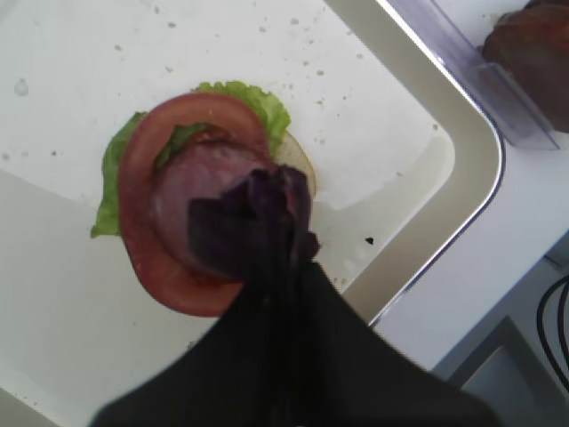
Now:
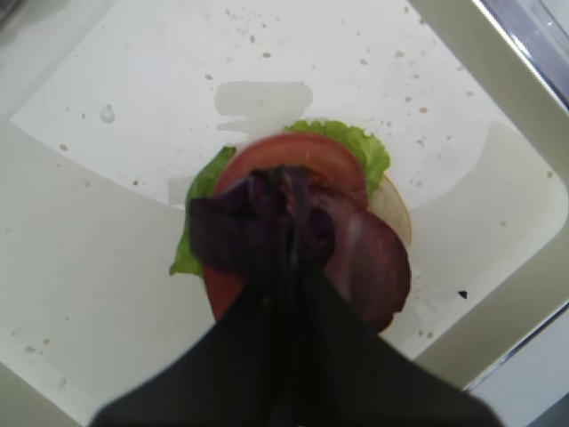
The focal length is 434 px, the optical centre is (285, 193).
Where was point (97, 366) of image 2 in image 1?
[28, 336]
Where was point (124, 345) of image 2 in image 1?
[54, 313]
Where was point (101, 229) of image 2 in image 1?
[22, 200]
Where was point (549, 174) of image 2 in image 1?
[435, 127]
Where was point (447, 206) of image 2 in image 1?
[349, 160]
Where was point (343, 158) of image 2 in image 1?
[244, 114]
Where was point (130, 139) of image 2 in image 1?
[44, 109]
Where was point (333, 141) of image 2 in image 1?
[234, 99]
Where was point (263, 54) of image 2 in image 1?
[168, 24]
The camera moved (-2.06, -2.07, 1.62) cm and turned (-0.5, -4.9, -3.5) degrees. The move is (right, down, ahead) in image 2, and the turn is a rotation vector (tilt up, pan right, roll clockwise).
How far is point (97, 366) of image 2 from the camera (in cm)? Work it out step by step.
Same point in image 1: (28, 336)
Lens distortion: small
Without the rotation = (28, 336) rotated by (0.5, 4.9, 3.5) degrees = (69, 311)
Parallax in y = 311 - 366 = -55 px
Pixels from centre = 311 - 193 = 118 px
Depth = (focal length * move down - pixels from centre * move ahead) / parallax = (434 * (-2.07) - 118 * 1.62) / (-55) = (-898.38 - 191.16) / (-55) = -1089.54 / (-55) = 19.8 cm
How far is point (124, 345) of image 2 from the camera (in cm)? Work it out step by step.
Same point in image 1: (54, 313)
Lens distortion: small
Without the rotation = (54, 313) rotated by (0.5, 4.9, 3.5) degrees = (94, 292)
Parallax in y = 292 - 345 = -53 px
Pixels from centre = 292 - 193 = 99 px
Depth = (focal length * move down - pixels from centre * move ahead) / parallax = (434 * (-2.07) - 99 * 1.62) / (-53) = (-898.38 - 160.38) / (-53) = -1058.76 / (-53) = 20.0 cm
